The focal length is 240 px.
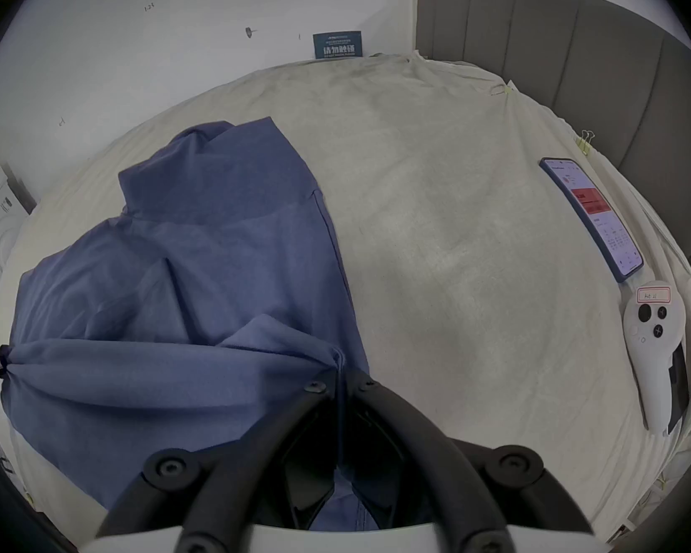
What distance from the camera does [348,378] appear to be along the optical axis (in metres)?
0.094

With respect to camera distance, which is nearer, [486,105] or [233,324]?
[233,324]

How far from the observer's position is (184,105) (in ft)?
1.569

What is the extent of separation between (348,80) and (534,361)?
49.8 cm

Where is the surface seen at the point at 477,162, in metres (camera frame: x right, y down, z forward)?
(0.126, -0.107, 0.186)

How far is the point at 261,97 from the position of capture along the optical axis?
0.345 metres

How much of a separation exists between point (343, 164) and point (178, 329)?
0.603 ft

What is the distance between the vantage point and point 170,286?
0.139 m

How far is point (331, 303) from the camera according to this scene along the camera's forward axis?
0.131m

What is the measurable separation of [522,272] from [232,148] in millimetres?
261

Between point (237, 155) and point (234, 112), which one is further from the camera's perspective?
point (234, 112)

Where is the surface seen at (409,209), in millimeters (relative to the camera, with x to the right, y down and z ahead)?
(46, -48, 163)

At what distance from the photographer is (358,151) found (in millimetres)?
203

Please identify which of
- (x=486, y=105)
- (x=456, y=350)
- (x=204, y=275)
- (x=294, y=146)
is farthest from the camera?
(x=486, y=105)

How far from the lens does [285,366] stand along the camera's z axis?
11.9 cm

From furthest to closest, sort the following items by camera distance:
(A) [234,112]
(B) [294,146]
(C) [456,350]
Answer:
(A) [234,112], (B) [294,146], (C) [456,350]

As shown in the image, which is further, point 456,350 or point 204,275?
point 204,275

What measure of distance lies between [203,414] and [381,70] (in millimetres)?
623

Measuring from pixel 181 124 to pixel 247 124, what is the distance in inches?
12.89

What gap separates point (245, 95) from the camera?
14.99 inches

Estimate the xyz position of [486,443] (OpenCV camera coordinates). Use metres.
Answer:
(0.073, 0.088, 0.090)

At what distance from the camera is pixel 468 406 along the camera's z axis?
10.1 centimetres

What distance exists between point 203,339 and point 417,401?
0.128m
